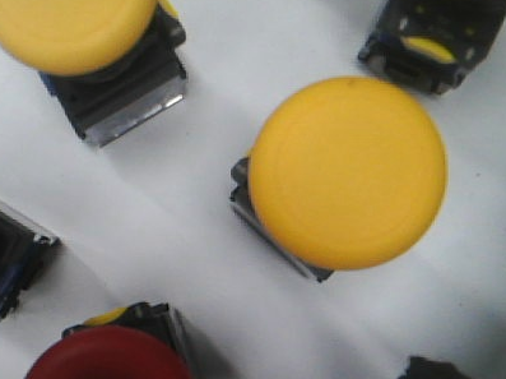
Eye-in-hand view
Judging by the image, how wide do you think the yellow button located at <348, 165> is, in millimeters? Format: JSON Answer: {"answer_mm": 38}
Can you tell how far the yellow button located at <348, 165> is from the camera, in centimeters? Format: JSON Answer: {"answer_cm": 12.1}
